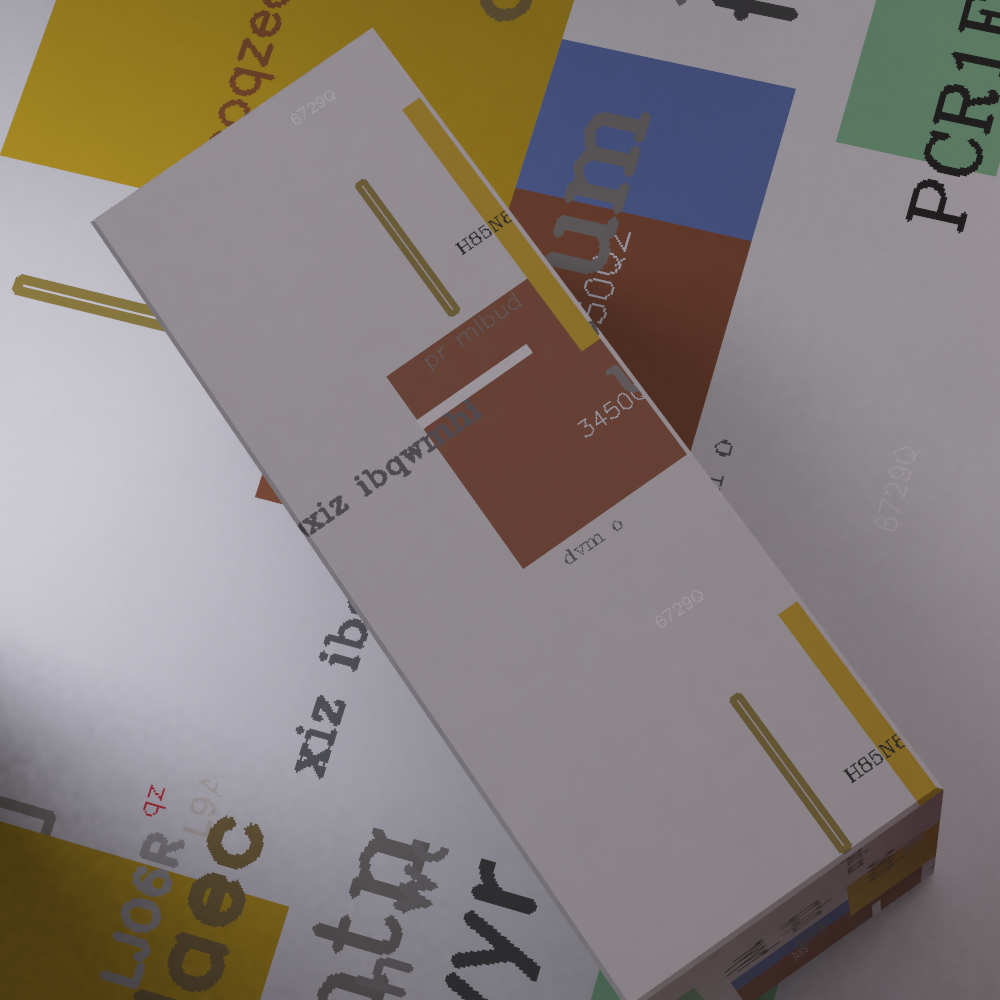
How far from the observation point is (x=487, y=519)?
426 millimetres

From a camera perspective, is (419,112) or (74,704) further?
(74,704)

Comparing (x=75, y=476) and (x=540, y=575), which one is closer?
(x=540, y=575)

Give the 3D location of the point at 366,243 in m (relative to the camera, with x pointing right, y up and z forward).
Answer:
(-0.023, 0.044, 0.442)

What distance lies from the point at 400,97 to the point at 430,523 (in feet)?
0.254

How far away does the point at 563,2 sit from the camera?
564 millimetres

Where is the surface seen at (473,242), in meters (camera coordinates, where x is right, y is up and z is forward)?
(-0.005, 0.044, 0.439)

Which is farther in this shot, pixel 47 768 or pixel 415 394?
pixel 47 768

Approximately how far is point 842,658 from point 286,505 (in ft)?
0.316

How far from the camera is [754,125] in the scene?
0.549m

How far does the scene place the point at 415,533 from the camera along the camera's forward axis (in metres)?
0.427

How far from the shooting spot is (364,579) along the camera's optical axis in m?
0.426

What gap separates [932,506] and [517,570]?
0.429 ft

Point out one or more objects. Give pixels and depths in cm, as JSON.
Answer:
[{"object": "box", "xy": [529, 539], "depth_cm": 42.4}]

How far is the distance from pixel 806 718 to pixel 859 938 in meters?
0.107

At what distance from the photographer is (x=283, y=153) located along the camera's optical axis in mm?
449

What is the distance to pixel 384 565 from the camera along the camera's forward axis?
426mm

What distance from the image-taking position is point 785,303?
0.538 m
